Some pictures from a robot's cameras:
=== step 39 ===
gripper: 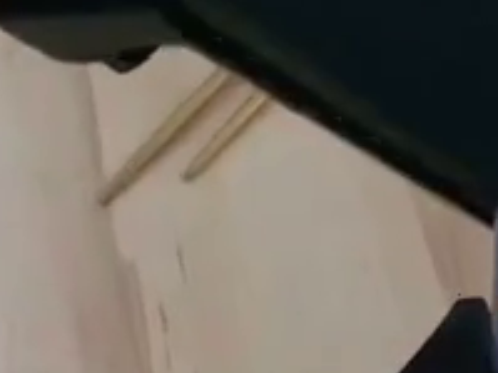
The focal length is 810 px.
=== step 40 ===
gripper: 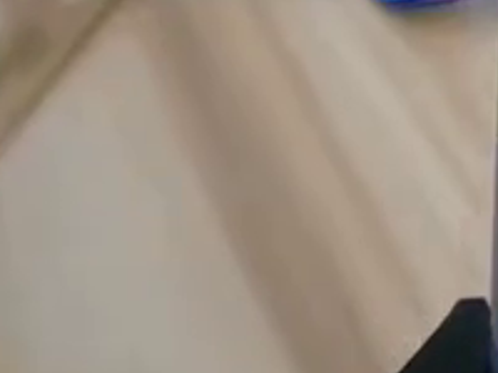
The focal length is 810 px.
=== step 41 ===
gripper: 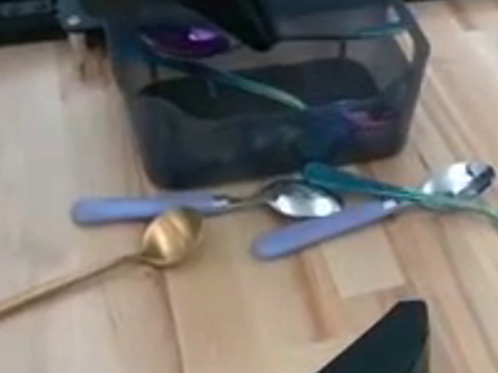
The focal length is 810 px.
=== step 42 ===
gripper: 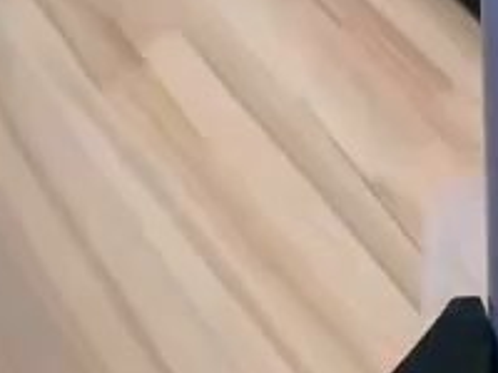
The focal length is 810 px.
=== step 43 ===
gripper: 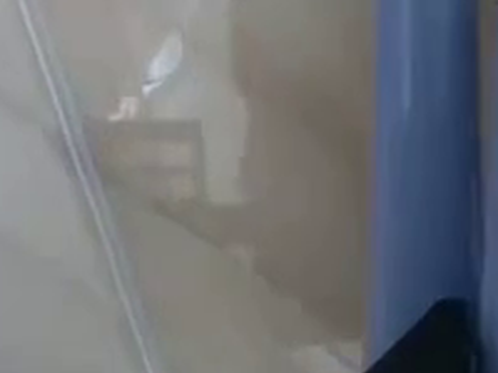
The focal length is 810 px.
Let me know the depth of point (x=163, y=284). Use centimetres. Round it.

around 13 cm

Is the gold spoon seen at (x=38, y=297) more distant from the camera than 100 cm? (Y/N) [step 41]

N

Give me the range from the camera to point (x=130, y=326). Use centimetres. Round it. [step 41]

around 48 cm

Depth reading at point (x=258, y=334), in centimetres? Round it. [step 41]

around 47 cm

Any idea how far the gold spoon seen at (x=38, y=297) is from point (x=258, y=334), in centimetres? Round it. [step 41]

around 13 cm

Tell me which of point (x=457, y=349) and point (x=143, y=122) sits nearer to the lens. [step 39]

point (x=457, y=349)

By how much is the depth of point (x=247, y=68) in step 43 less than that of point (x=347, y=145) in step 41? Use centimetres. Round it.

43 cm

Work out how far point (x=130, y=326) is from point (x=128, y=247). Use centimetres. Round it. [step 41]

around 6 cm

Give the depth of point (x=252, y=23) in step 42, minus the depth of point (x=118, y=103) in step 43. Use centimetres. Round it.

30 cm

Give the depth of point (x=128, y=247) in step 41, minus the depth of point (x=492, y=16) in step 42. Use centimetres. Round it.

44 cm

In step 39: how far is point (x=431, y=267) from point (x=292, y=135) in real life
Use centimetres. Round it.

around 8 cm

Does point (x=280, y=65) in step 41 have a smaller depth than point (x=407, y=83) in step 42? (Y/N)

N

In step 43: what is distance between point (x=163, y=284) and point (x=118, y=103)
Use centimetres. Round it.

around 3 cm

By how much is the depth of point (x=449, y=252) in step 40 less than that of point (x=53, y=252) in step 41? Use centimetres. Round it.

22 cm

